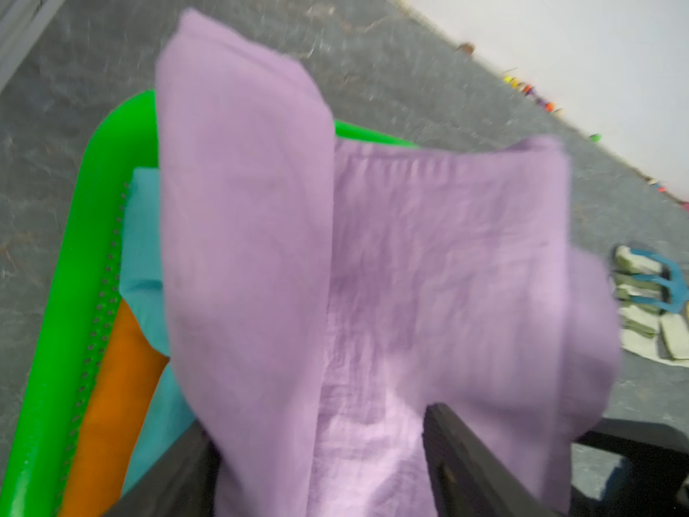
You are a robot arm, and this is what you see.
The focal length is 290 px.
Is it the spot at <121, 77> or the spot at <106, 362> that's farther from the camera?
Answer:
the spot at <121, 77>
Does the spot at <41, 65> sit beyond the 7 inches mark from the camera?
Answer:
yes
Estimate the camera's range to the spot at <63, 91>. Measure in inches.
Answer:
9.1 inches
